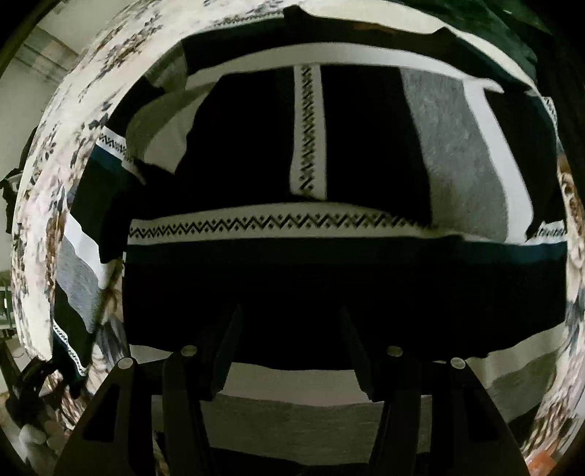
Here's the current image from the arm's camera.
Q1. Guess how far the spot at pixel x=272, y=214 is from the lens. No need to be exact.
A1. 7 inches.

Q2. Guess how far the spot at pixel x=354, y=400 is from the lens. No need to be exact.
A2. 6 inches.

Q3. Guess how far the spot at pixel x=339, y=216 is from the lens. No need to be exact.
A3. 6 inches.

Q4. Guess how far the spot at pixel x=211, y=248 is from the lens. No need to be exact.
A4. 7 inches.

